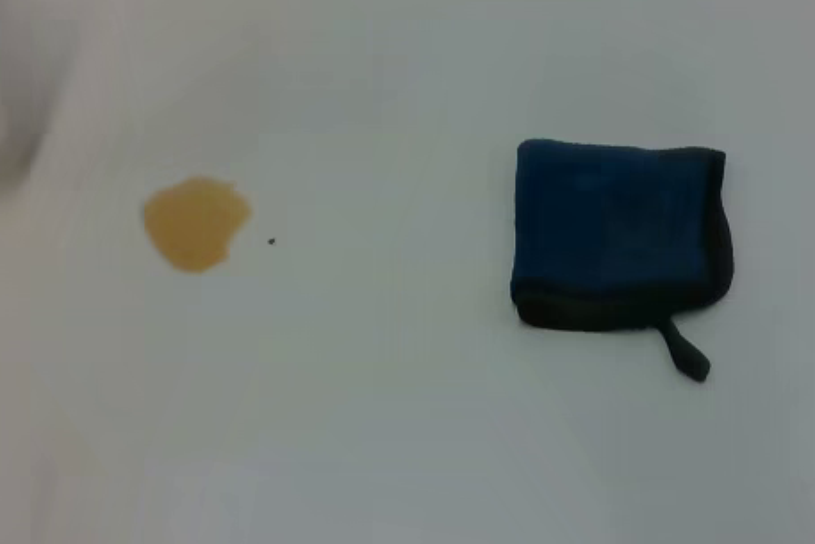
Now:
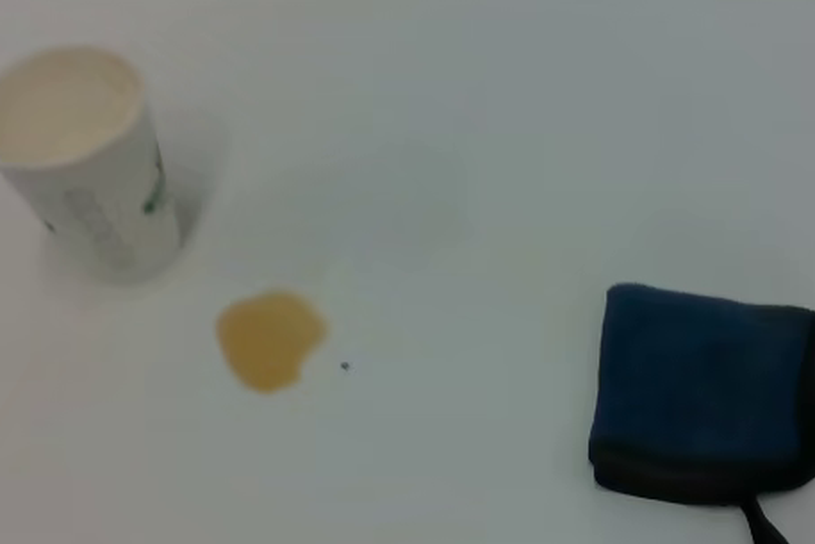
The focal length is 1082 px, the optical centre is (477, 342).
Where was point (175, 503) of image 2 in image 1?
[116, 378]
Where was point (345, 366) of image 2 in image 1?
[271, 242]
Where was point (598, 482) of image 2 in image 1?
[521, 319]
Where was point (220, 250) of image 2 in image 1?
[139, 148]
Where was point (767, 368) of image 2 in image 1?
[672, 201]
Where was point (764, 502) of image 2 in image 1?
[678, 321]
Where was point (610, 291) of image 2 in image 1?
[520, 148]
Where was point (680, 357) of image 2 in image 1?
[590, 200]
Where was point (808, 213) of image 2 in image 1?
[703, 67]
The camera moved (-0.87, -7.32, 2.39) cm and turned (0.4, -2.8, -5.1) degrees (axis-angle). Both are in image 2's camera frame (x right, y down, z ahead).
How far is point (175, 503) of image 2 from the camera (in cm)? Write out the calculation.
In image 1: (116, 378)
Lens distortion: small
Corrected for the turn = (116, 378) rotated by (-0.4, 2.8, 5.1) degrees = (172, 356)
Parallax in y = 356 - 503 = -147 px
Pixels from centre = 356 - 342 = 14 px
Depth = (focal length * move down - pixels from centre * move ahead) / parallax = (1082 * (-7.32) - 14 * 2.39) / (-147) = (-7920.24 - 33.46) / (-147) = -7953.7 / (-147) = 54.1 cm
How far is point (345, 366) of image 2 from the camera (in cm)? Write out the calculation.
In image 1: (271, 242)
Lens distortion: small
Corrected for the turn = (271, 242) rotated by (-0.4, 2.8, 5.1) degrees = (335, 235)
Parallax in y = 235 - 366 = -131 px
Pixels from centre = 235 - 342 = -107 px
Depth = (focal length * move down - pixels from centre * move ahead) / parallax = (1082 * (-7.32) - (-107) * 2.39) / (-131) = (-7920.24 - (-255.73)) / (-131) = -7664.51 / (-131) = 58.5 cm
